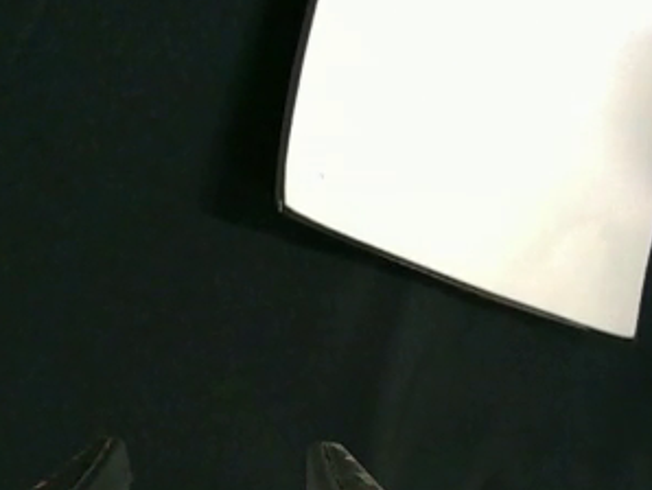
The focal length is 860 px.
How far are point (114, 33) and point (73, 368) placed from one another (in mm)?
102

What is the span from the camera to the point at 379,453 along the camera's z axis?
13.32 inches

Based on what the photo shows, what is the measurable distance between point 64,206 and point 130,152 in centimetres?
2.7

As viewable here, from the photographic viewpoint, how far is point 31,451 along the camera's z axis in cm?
25.5

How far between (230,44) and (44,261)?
91mm

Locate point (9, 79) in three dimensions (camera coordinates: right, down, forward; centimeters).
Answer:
(-8.9, -4.6, 24.1)

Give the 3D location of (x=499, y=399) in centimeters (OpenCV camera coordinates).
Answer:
(7.5, 6.8, 37.4)

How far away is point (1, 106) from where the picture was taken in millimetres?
240

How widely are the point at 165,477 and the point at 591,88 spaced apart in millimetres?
229

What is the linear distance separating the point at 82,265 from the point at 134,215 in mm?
23

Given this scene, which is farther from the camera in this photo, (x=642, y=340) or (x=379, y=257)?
(x=642, y=340)

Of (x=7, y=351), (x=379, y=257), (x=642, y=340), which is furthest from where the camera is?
(x=642, y=340)

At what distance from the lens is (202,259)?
0.283 m

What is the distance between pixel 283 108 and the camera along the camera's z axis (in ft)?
0.970

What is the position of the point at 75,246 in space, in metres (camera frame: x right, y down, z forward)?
(-0.076, 0.000, 0.257)

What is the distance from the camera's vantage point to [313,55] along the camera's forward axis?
0.278 m

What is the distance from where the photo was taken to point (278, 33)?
0.956ft

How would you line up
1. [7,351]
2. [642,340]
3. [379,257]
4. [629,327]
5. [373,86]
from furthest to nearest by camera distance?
[642,340], [629,327], [379,257], [373,86], [7,351]

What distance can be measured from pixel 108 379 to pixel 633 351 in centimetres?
26.8

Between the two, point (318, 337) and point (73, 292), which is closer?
point (73, 292)

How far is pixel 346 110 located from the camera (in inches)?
11.33

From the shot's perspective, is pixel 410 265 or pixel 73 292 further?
pixel 410 265

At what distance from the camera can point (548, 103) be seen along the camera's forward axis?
34.9 centimetres
